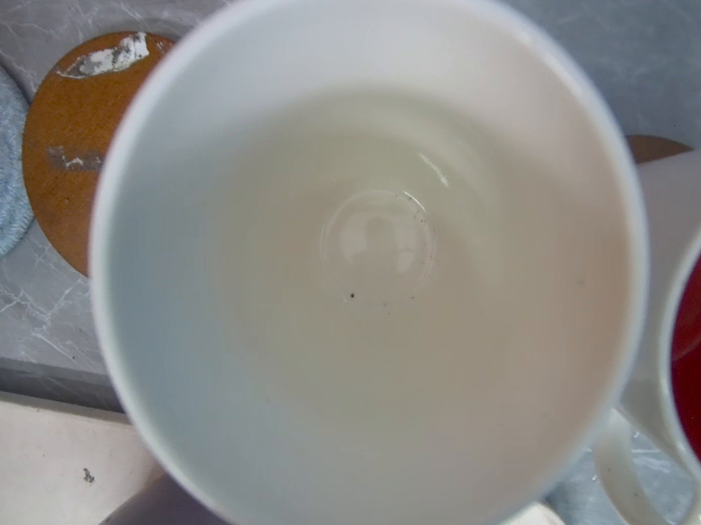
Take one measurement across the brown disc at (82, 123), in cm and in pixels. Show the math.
Physical size: about 9.2 cm
Endpoints: (43, 230), (117, 32)
Size in the image = sqrt((117 - 43)^2 + (230 - 32)^2) = 211 px
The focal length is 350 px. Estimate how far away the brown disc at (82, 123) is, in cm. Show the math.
Depth = focal length * physical size / size in the image = 350 * 9.2 / 211 = 15.3 cm
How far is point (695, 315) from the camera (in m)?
0.145
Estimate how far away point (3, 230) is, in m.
0.169
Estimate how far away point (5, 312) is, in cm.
18.1
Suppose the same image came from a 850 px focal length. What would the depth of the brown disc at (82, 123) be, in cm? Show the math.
Depth = focal length * physical size / size in the image = 850 * 9.2 / 211 = 37.1 cm
